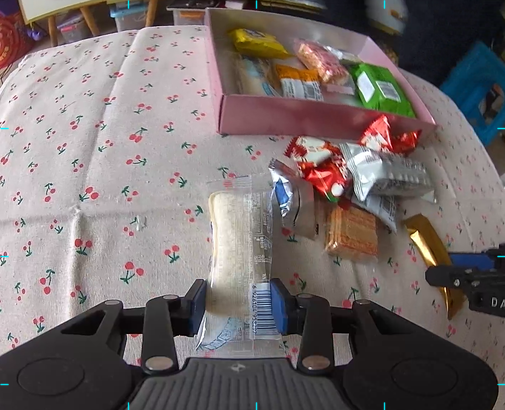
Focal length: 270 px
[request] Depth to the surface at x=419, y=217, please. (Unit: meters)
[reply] 0.217
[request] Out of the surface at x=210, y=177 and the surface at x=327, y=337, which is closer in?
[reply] surface at x=327, y=337
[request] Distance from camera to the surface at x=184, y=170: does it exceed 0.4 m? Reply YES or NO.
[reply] NO
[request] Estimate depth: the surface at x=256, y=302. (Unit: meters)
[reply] 0.136
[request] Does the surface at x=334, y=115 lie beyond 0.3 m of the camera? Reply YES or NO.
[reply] NO
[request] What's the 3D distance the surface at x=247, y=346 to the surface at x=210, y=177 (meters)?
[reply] 0.125
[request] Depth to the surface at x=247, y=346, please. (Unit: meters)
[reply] 0.146
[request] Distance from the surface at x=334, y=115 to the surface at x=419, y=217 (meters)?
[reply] 0.124
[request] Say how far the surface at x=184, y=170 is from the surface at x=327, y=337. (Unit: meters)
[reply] 0.165
